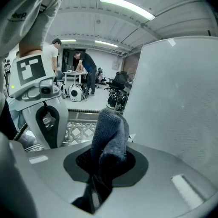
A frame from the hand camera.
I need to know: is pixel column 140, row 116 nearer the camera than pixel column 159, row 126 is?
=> No.
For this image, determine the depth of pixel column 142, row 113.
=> 13.7cm.
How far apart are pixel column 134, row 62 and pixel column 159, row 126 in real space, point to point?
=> 422.7cm.
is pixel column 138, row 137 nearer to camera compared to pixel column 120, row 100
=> Yes.
